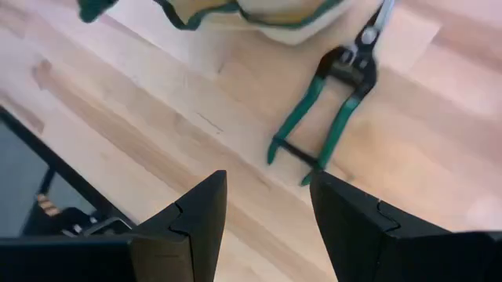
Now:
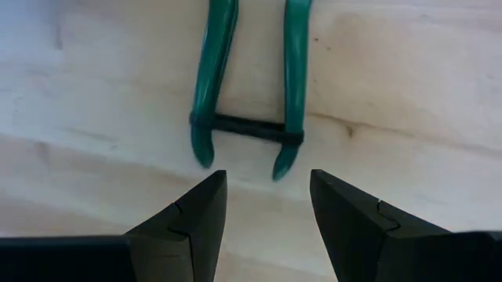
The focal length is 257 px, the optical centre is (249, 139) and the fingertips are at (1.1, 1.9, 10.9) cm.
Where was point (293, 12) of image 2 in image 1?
[344, 109]
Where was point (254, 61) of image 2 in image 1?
[314, 123]
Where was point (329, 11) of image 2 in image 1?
[360, 117]
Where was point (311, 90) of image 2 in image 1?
[337, 150]
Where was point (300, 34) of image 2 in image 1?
[342, 121]
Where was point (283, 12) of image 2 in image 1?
[339, 108]
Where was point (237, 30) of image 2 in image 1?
[313, 105]
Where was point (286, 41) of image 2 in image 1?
[335, 120]
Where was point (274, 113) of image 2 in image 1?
[313, 152]
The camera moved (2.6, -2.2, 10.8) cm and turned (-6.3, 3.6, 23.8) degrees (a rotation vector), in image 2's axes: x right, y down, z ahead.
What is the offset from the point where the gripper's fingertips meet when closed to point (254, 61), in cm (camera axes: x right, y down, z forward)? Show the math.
In image 1: (314, 123)
Lens distortion: small
Corrected for the turn = (314, 123) rotated by (6.3, -3.6, -23.8) degrees = (281, 74)
Parallax in x = 281 − 254 = 27 px
Pixels from centre = 281 − 249 = 32 px
Depth = (focal length × move right − pixels from centre × move ahead) ÷ parallax = (257 × 2.6 − 32 × 10.8) ÷ 27 = (668.2 − 345.6) ÷ 27 = 322.6 ÷ 27 = 11.9 cm
Right of the camera = (x − centre x) × depth ÷ focal length = (254 − 249) × 11.9 ÷ 257 = 0.2 cm
Down from the camera = (y − centre y) × depth ÷ focal length = (61 − 139) × 11.9 ÷ 257 = -3.6 cm
Offset = (right, down, depth) − fingertips = (0.2, -3.6, 11.9) − (1.1, 1.9, 10.9) = (-0.9, -5.5, 1.0) cm
Between the fingers? no
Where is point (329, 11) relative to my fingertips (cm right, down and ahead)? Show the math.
In image 1: (360, 117)
Lens distortion: small
Corrected for the turn = (360, 117) rotated by (6.3, -3.6, -23.8) degrees = (320, 50)
Parallax in y = 50 − 11 = 39 px
Pixels from centre = 50 − 139 = -89 px
Depth = (focal length × move down − pixels from centre × move ahead) ÷ parallax = (257 × (-2.2) − (-89) × 10.8) ÷ 39 = (-565.4 − (-961.2)) ÷ 39 = 395.8 ÷ 39 = 10.1 cm
Right of the camera = (x − centre x) × depth ÷ focal length = (329 − 249) × 10.1 ÷ 257 = 3.1 cm
Down from the camera = (y − centre y) × depth ÷ focal length = (11 − 139) × 10.1 ÷ 257 = -5.0 cm
Offset = (right, down, depth) − fingertips = (3.1, -5.0, 10.1) − (1.1, 1.9, 10.9) = (2.0, -6.9, -0.8) cm
Between the fingers? no
